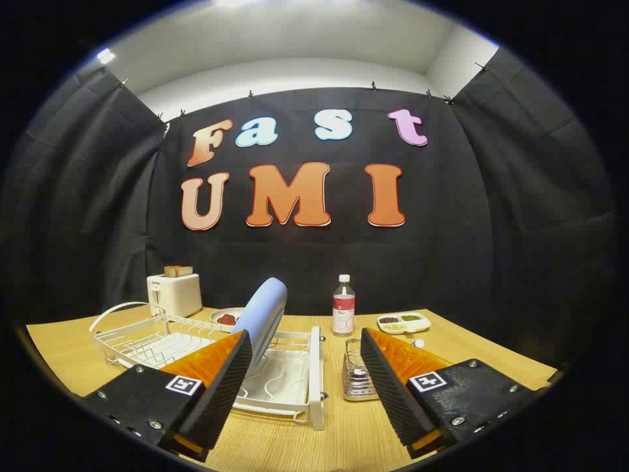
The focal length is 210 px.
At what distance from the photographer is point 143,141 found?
2.559 feet

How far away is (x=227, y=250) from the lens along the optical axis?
86.7 centimetres

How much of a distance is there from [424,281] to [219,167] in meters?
1.093

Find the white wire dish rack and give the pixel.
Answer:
(167, 337)

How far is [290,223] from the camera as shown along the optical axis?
2.814ft

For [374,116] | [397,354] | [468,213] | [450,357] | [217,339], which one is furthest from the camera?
[374,116]

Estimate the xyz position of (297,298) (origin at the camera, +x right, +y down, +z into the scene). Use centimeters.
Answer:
(-6.8, 28.6, 82.1)

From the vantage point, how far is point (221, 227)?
34.64 inches

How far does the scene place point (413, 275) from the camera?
797mm

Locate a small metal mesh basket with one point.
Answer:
(355, 377)

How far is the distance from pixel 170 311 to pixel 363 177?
907mm

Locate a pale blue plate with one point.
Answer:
(265, 312)

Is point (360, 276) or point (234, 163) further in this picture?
point (234, 163)

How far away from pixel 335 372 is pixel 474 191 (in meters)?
1.028

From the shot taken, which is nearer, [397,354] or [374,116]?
[397,354]

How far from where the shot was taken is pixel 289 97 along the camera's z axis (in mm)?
945

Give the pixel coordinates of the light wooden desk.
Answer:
(284,439)

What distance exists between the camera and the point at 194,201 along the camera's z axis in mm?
902

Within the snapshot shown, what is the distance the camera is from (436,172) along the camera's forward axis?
83.7 centimetres

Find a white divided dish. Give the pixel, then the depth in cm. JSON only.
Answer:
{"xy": [403, 322], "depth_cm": 53.9}

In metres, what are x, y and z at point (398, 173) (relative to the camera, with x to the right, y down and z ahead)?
(0.367, -0.313, 0.847)

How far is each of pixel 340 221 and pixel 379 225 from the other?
156 millimetres

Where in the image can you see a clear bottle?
(343, 305)
